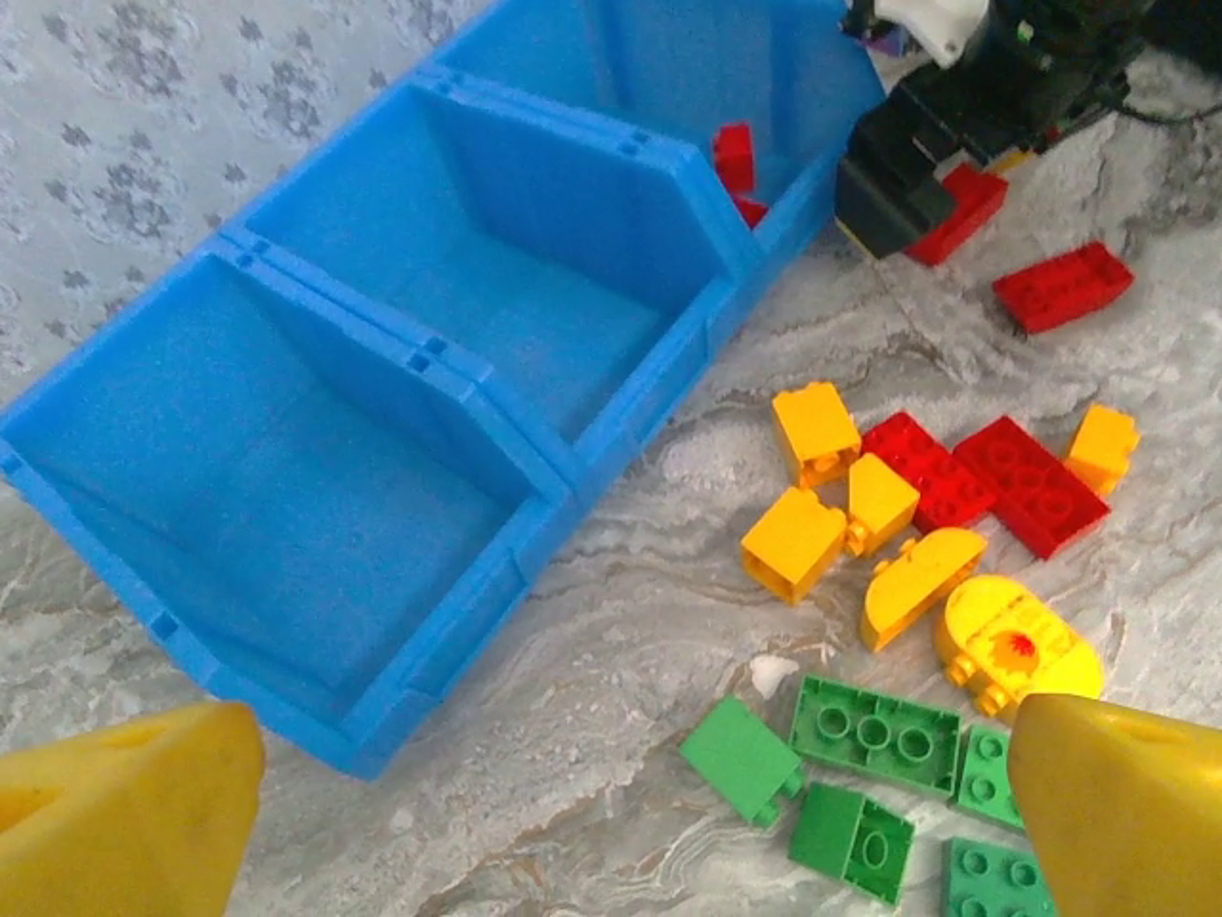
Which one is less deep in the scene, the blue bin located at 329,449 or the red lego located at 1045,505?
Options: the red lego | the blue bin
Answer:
the red lego
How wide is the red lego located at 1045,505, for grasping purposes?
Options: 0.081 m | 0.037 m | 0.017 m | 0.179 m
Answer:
0.037 m
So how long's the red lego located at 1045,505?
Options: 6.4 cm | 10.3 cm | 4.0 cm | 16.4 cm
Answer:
6.4 cm
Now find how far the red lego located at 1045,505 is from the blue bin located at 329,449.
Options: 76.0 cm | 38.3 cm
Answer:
38.3 cm
